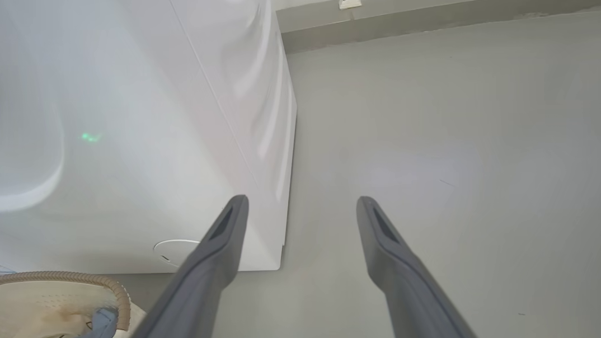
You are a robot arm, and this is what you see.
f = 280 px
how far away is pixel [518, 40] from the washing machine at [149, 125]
~89.8 centimetres
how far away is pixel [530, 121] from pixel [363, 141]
~31.3 centimetres
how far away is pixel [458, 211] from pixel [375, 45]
~57.7 centimetres
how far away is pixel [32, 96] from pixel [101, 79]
~8.6 centimetres
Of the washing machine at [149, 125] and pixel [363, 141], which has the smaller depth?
the washing machine at [149, 125]
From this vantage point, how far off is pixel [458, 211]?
~42.6 centimetres
